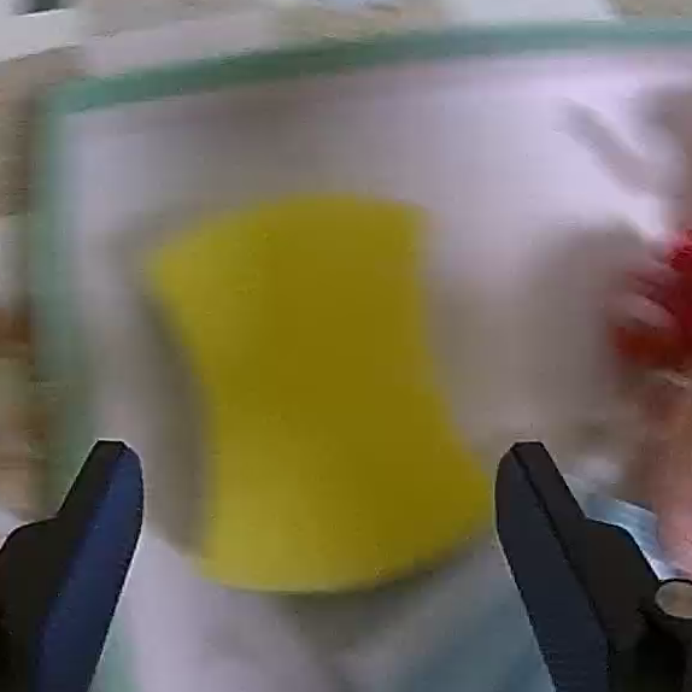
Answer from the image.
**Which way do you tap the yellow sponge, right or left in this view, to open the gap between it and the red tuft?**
left

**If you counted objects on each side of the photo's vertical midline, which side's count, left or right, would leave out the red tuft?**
left

